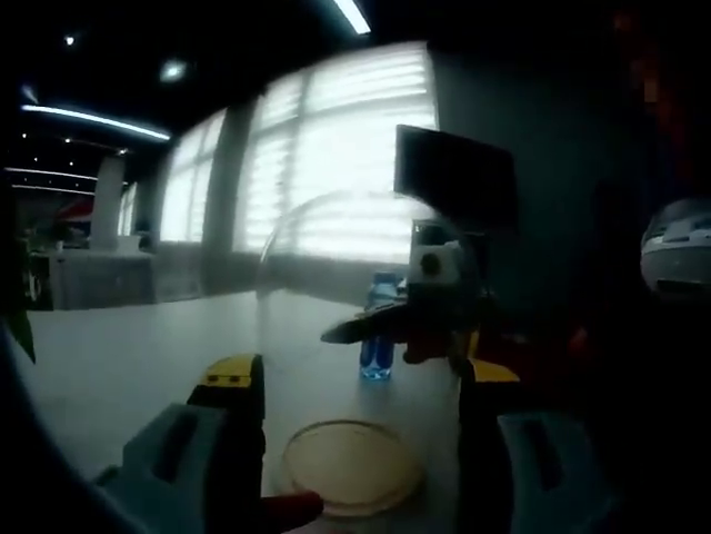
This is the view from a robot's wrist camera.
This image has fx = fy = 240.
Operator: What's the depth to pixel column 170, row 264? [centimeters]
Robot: Around 163.9 cm.
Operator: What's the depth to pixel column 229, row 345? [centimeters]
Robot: Around 48.6 cm.
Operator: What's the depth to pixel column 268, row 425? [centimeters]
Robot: Around 25.0 cm.
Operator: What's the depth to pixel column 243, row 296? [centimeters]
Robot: Around 103.1 cm.
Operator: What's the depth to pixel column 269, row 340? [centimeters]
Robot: Around 56.4 cm.
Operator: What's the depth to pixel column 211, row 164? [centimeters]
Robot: Around 238.1 cm.
